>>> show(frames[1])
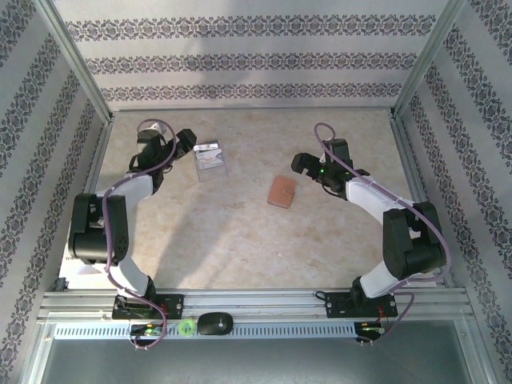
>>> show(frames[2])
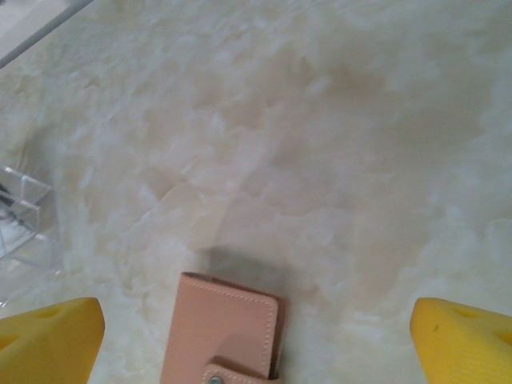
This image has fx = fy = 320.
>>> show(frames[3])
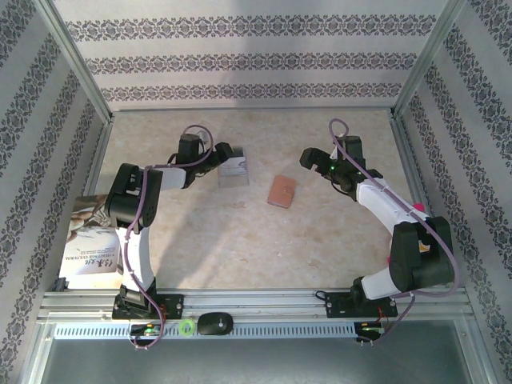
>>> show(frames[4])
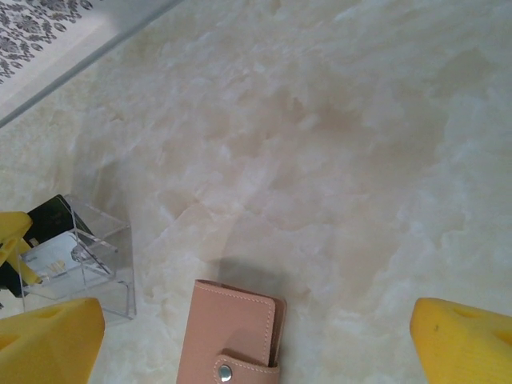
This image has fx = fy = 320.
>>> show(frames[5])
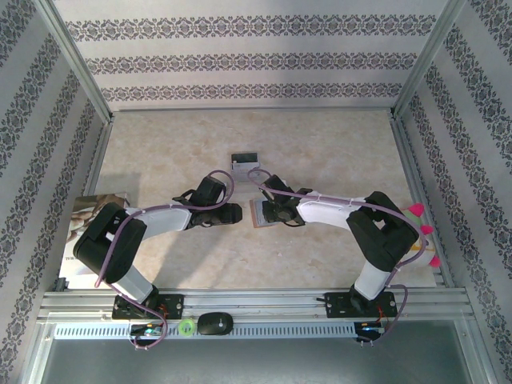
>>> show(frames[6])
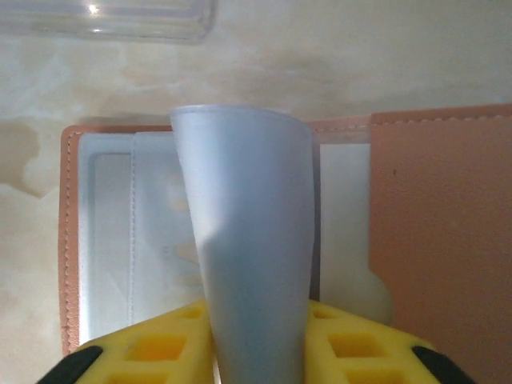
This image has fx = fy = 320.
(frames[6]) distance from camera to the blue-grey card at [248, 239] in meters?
0.069
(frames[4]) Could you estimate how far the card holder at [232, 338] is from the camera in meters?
0.214
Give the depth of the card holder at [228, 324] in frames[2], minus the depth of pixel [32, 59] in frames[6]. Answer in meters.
0.065
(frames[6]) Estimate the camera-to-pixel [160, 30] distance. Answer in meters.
0.106
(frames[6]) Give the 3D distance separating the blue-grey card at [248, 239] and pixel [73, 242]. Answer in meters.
0.077
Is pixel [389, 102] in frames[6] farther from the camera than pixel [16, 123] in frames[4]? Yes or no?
no
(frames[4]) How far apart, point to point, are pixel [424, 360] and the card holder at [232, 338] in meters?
0.150
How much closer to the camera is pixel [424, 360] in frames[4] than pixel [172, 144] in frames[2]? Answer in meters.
0.172
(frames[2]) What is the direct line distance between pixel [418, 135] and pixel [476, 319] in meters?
0.120
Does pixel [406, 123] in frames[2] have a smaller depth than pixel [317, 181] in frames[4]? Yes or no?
yes
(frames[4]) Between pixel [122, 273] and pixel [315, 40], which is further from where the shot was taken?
pixel [122, 273]
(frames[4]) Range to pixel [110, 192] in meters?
0.360
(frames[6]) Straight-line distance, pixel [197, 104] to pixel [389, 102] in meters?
0.062
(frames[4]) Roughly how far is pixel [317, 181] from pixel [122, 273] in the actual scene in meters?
0.220
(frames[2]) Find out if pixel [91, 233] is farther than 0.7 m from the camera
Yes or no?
no
